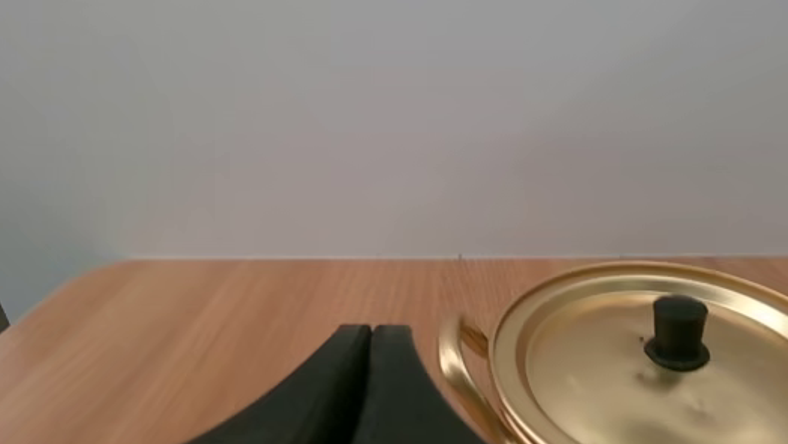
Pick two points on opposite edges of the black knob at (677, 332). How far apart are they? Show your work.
Physical span: about 3.3 cm
Edges: (677, 295), (677, 371)
Span in pixels = 371 - 295 = 76 px
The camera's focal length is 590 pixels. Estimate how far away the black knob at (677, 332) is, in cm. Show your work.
Distance = focal length * physical span / span in pixels = 590 * 3.3 / 76 = 25.6 cm
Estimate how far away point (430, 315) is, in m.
0.43
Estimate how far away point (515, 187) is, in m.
0.49
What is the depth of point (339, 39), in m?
0.44
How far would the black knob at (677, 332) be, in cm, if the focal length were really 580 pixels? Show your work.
Distance = focal length * physical span / span in pixels = 580 * 3.3 / 76 = 25.2 cm
